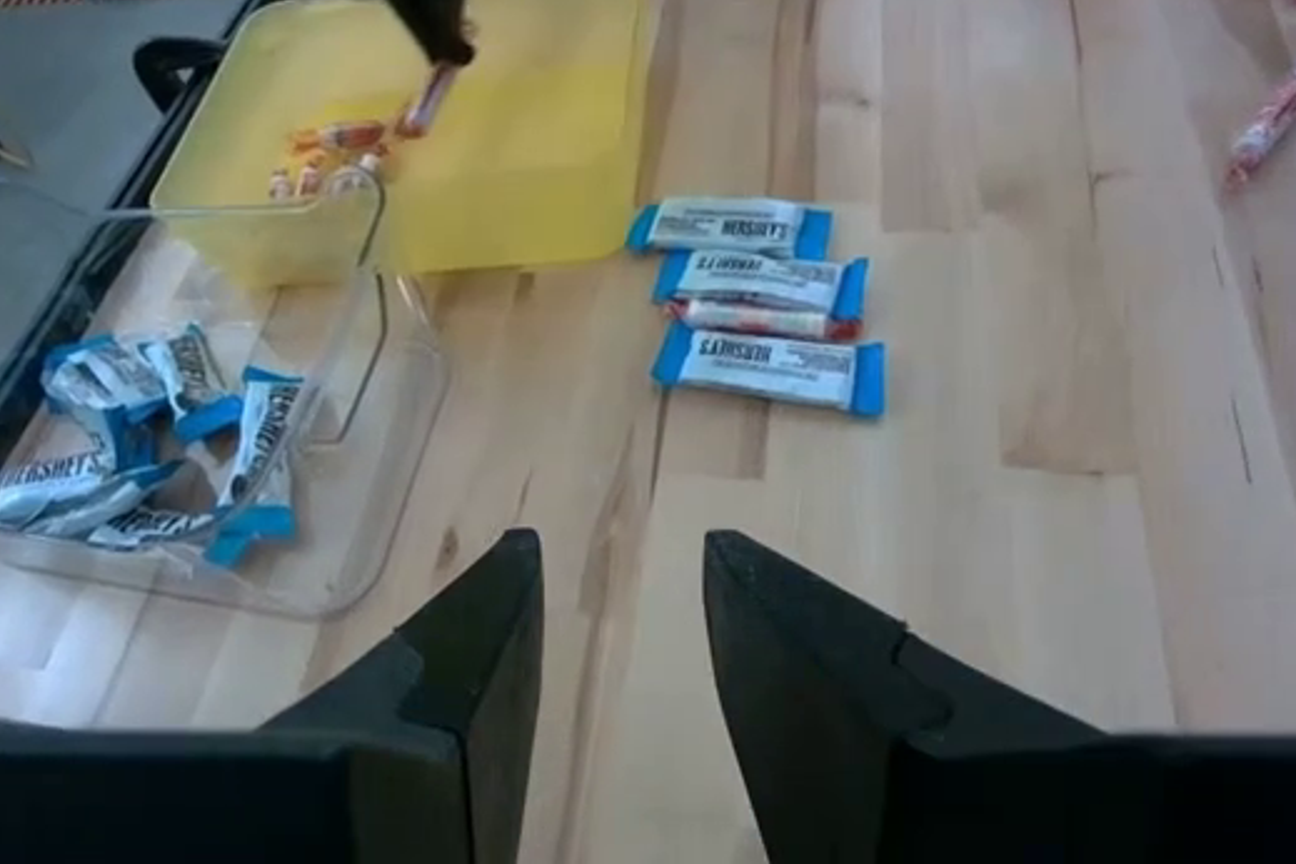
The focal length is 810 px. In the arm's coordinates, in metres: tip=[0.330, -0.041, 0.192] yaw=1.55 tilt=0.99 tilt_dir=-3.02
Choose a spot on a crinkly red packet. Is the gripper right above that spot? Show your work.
Crinkly red packet: at (1262, 136)
Spot straight below the gripper: (709, 819)
Offset right in the picture: about 0.267 m
Offset up in the picture: about 0.253 m
Picture right, in the arm's axes = (cos(yaw), sin(yaw)) = (cos(1.55), sin(1.55)) = (0.021, 1.000)
Picture up, in the arm's axes = (-sin(yaw), cos(yaw)) = (-1.000, 0.021)
Move = offset right * picture right + offset up * picture up = 0.267 * (0.021, 1.000) + 0.253 * (-1.000, 0.021) = (-0.247, 0.272) m
Goal = tip + move = (0.330, -0.041) + (-0.247, 0.272) = (0.083, 0.231) m
Length of the move = sqrt((-0.247)^2 + 0.272^2) = 0.367 m
Lined up (within 0.02 m)? 0.367 >= 0.02, so no
